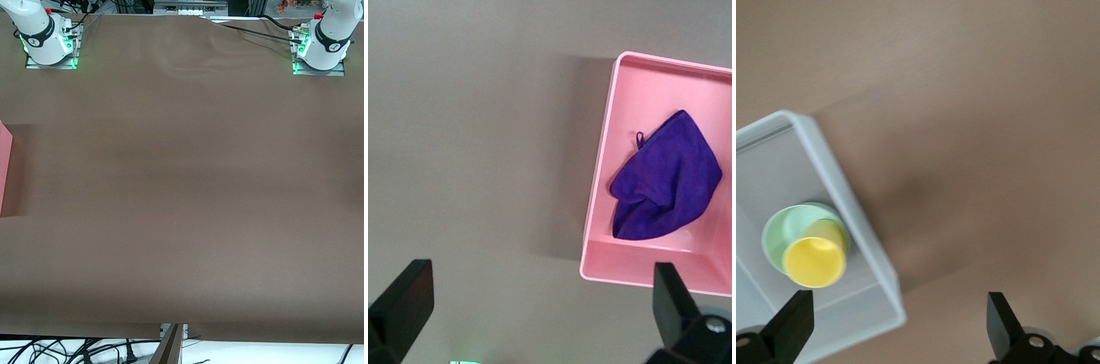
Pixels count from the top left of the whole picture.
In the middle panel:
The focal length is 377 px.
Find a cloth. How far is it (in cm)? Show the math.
Pixel: (667, 179)
Endpoints: (613, 219), (709, 147)
Size in the image = √((709 − 613)² + (219 − 147)²) = 120 px
Real size ≈ 19.2 cm
Distance = focal length × real size / size in the image = 377 × 19.2 / 120 = 60.3 cm
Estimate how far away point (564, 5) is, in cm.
54.5
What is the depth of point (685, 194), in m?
0.576
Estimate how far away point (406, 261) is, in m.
0.626
